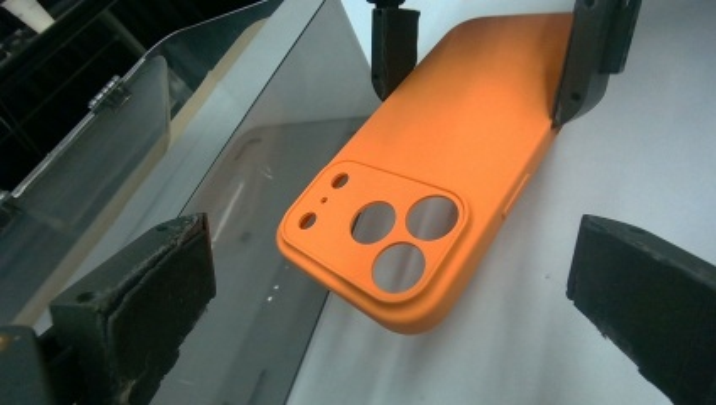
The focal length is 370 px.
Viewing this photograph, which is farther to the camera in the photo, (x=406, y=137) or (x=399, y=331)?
(x=406, y=137)

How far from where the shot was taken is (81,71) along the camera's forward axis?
1258 mm

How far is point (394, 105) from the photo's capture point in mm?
165

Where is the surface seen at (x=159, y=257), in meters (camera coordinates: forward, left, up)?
(0.068, 0.037, -0.010)

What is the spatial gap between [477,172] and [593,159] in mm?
97

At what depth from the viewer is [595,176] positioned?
0.577 ft

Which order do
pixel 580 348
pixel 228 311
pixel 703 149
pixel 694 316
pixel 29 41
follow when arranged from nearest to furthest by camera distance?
pixel 694 316 → pixel 580 348 → pixel 703 149 → pixel 228 311 → pixel 29 41

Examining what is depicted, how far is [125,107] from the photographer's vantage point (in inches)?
10.45

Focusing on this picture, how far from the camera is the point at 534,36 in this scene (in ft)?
0.494

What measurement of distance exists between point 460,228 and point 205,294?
73 millimetres

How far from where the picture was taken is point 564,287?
0.504ft

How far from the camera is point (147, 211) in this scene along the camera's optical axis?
32.5 centimetres

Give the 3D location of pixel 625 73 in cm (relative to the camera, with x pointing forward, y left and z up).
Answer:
(20.2, -14.9, 7.2)

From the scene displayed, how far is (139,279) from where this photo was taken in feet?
0.205

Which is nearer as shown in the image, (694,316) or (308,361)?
(694,316)

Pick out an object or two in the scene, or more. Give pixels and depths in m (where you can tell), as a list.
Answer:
- clear box (210, 169)
- case (423, 194): 0.127 m

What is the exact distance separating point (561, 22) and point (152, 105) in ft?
0.929
